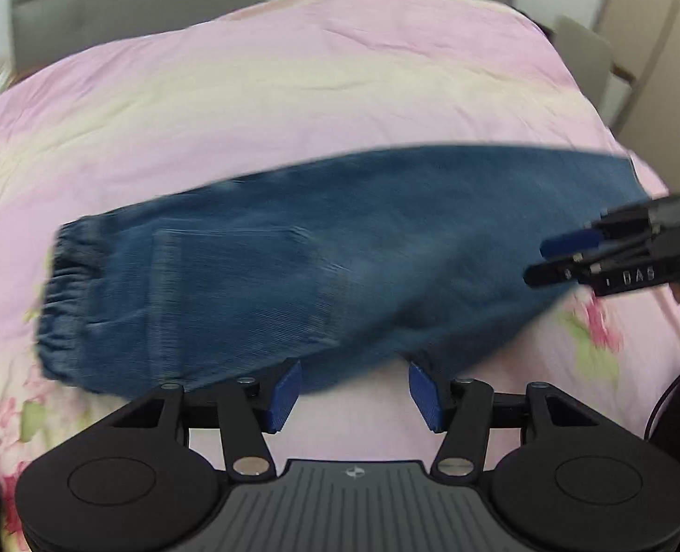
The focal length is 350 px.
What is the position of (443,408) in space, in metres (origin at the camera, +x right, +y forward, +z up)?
(0.028, 0.085, -0.036)

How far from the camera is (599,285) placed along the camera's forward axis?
0.523ft

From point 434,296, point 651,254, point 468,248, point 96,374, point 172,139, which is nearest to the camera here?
point 651,254

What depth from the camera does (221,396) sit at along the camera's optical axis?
8.8 cm

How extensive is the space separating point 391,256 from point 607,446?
23.3cm

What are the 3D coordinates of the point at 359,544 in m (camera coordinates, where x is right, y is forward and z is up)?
(0.002, 0.041, -0.041)

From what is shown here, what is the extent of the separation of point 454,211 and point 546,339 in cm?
15.7

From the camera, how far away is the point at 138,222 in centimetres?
25.7

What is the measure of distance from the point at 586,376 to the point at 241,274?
301mm

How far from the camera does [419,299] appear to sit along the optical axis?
249mm

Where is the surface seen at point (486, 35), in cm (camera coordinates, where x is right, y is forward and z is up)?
(37.2, 68.0, 63.0)

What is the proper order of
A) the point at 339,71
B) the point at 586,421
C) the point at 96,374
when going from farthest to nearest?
the point at 339,71 > the point at 96,374 > the point at 586,421

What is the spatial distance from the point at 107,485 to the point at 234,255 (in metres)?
0.218

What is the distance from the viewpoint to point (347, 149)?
37.9cm

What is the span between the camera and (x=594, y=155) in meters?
0.478

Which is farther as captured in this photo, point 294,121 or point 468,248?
point 294,121

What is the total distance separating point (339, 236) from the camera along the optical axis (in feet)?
0.949

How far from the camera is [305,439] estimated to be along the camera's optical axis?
19.8 centimetres

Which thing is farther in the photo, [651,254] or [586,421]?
[651,254]

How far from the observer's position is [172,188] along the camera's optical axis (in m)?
0.314

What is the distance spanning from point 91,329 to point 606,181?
69.8cm

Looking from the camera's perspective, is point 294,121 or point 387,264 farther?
point 294,121

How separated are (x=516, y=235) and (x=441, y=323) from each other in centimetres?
16.2
